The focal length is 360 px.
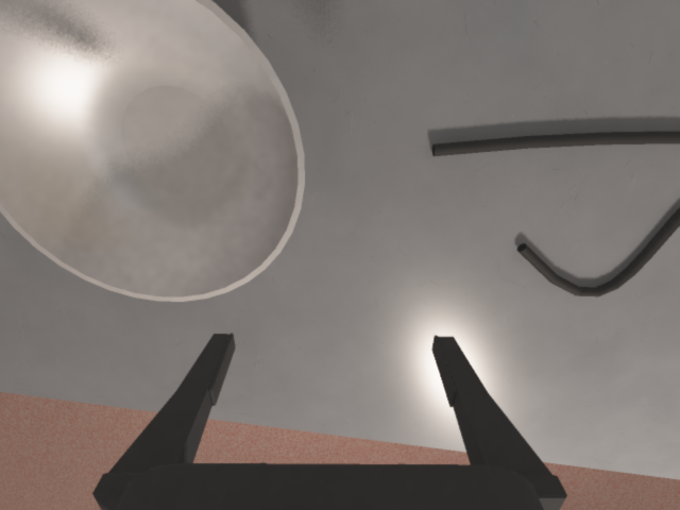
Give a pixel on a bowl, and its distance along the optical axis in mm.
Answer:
[146, 145], 197 mm

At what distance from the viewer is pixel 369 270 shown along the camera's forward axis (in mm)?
240

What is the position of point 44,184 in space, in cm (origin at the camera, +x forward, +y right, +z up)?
(18.2, -14.8, 3.5)

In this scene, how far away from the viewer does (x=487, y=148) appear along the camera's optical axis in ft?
0.643

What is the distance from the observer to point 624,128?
198 millimetres

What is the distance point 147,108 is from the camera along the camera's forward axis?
188mm

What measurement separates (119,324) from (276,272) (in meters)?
0.124

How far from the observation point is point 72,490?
1809 mm

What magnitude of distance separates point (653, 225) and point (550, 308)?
79 mm

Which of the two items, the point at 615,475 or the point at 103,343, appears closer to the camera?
the point at 103,343

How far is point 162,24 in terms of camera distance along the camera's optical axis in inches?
6.23

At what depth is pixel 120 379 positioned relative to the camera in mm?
287

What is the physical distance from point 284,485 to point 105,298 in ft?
0.739

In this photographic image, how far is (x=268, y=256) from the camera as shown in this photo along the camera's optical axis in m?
0.180

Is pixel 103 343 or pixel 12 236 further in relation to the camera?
pixel 103 343

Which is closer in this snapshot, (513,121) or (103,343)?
(513,121)

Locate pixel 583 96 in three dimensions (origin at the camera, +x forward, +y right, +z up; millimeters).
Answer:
(190, 127, 83)

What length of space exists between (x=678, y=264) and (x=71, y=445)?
2181 millimetres
